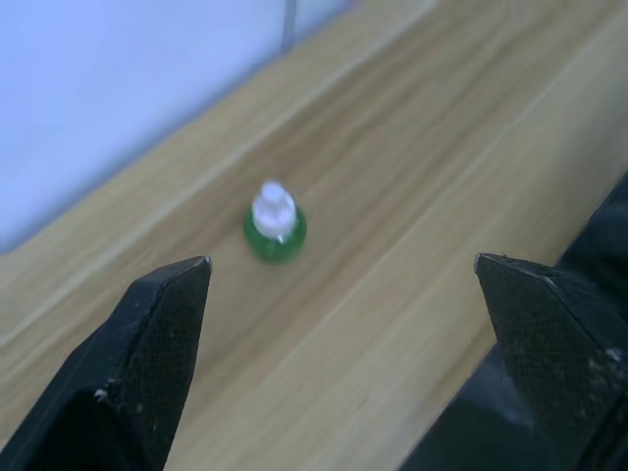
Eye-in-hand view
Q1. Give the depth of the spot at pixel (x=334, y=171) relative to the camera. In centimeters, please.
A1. 34.8 centimeters

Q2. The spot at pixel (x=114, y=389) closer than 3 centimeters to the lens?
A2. No

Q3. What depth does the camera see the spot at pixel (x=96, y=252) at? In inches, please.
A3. 12.2 inches

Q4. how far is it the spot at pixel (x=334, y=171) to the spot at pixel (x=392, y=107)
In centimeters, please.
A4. 9.2 centimeters

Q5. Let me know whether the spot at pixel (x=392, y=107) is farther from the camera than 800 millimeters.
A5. No

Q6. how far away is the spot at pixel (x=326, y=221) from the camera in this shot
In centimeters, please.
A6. 33.2 centimeters

